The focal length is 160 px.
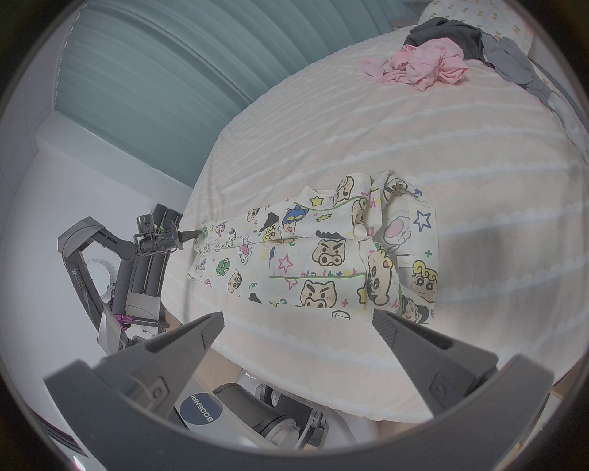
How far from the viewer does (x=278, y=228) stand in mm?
276

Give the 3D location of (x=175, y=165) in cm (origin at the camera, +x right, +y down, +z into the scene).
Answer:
(-158.1, -93.7, 169.8)

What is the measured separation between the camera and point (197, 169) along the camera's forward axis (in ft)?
6.000

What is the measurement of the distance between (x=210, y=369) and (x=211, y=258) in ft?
3.935

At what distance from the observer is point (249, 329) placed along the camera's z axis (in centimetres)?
26.9

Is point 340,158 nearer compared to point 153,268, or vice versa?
point 340,158

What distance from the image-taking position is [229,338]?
0.293m

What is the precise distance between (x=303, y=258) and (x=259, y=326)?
0.155 m

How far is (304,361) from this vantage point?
19.3 cm

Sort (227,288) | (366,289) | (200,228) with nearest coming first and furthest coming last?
(366,289) < (227,288) < (200,228)

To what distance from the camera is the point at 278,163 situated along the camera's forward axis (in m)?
0.400

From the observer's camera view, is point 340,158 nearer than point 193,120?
Yes

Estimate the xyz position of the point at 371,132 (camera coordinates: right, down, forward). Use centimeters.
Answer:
(15.0, -20.2, 25.6)

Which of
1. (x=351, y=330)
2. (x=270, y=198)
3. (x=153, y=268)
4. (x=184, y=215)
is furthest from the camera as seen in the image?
(x=153, y=268)

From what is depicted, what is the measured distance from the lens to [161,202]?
69.20 inches

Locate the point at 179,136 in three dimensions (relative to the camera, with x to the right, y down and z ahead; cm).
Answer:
(-128.0, -109.9, 134.1)

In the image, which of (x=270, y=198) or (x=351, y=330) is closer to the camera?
(x=351, y=330)

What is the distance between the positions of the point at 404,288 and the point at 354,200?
11.3cm

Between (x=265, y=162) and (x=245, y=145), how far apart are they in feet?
0.902

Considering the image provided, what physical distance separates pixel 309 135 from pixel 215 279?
17.07 inches

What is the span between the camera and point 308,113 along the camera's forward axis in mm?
423

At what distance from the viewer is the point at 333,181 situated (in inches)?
10.61

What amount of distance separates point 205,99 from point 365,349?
1.848 meters
